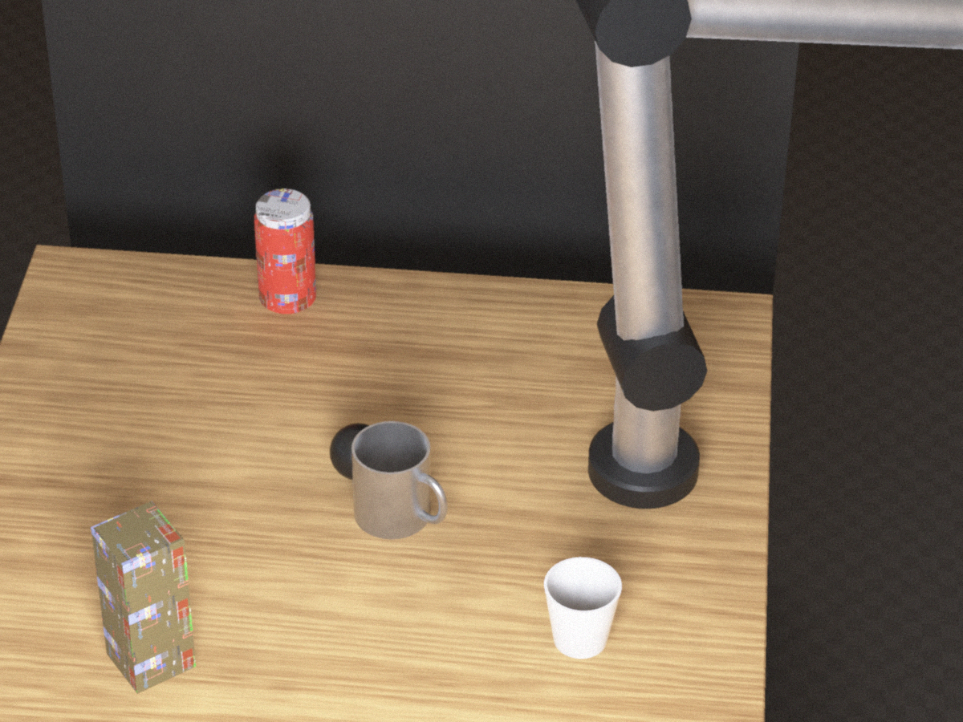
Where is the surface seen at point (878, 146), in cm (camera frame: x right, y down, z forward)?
(70.7, -38.2, 462.4)

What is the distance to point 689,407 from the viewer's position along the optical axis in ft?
10.24

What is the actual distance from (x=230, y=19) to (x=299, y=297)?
1.252 feet

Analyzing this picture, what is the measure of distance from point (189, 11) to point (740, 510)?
0.97m

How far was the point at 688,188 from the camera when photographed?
3425 mm

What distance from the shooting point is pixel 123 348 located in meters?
3.19

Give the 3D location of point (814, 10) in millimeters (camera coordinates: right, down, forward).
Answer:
(335, -353, 2615)

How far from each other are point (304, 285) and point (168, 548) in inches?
25.07

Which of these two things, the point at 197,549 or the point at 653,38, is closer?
the point at 653,38

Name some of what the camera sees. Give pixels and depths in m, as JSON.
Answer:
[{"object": "mug", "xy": [394, 480], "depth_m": 2.887}, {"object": "jar", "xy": [285, 251], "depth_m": 3.176}]

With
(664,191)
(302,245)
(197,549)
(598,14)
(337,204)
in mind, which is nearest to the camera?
(598,14)

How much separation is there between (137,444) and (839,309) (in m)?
1.58

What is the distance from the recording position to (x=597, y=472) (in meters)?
2.99

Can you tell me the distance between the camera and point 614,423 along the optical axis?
2978 mm

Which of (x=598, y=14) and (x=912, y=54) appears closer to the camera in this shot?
(x=598, y=14)

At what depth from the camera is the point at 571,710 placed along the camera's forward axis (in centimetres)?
275.3

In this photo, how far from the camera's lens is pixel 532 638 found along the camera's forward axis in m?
2.83

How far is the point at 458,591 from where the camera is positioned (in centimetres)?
288.4
